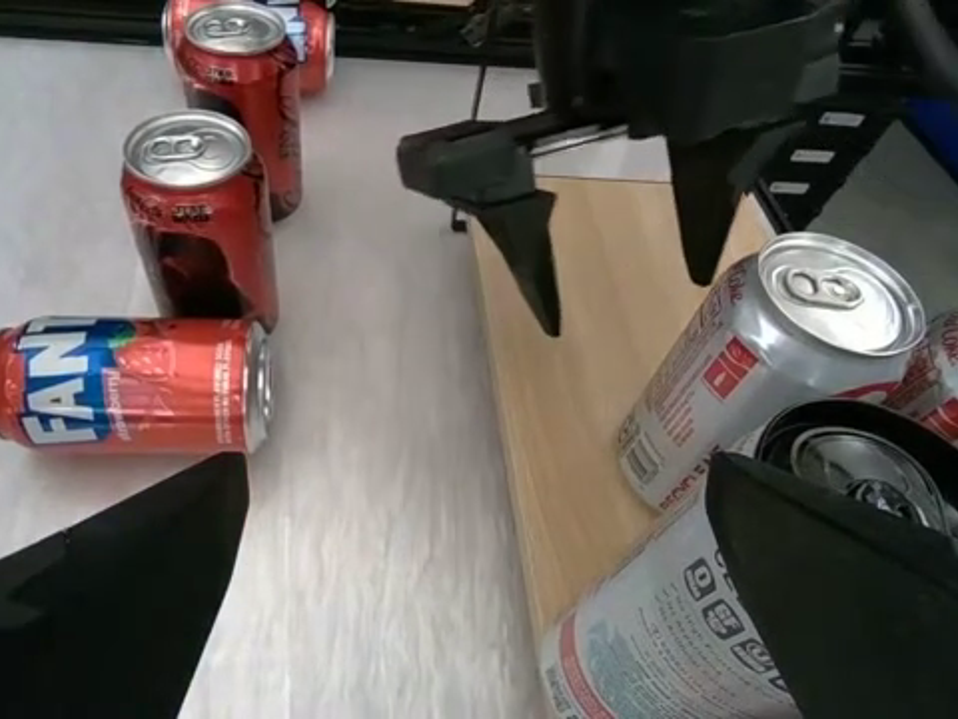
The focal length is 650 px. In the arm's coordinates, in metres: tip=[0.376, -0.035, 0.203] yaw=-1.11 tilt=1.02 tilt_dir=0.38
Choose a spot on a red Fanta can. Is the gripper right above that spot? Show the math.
Red Fanta can: at (128, 384)
Spot straight below the gripper: (381, 714)
Gap right in the picture ≈ -0.119 m
Gap up in the picture ≈ 0.116 m
Picture right, in the arm's axes = (cos(yaw), sin(yaw)) = (cos(-1.11), sin(-1.11)) = (0.445, -0.896)
Picture up, in the arm's axes = (-sin(yaw), cos(yaw)) = (0.896, 0.445)
Move = gap right × picture right + gap up × picture up = -0.119 × (0.445, -0.896) + 0.116 × (0.896, 0.445) = (0.051, 0.158) m
New position = tip + move = (0.376, -0.035) + (0.051, 0.158) = (0.427, 0.123) m
Length of the move = √(0.051² + 0.158²) = 0.166 m
Lined up (within 0.02 m)? 0.166 ≥ 0.02, so no
